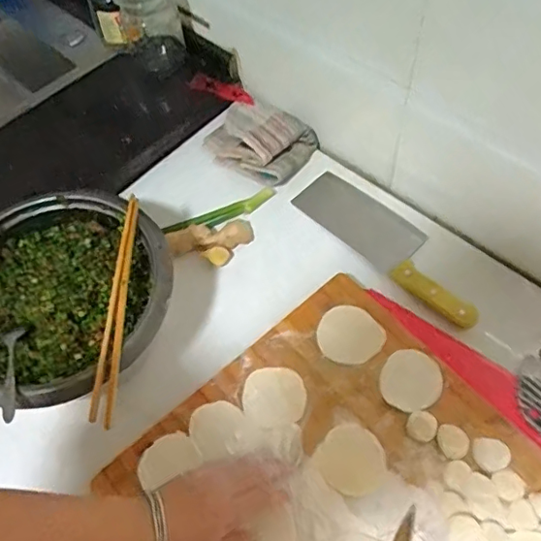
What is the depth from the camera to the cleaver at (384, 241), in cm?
69.8
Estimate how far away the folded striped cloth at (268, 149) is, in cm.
78.7
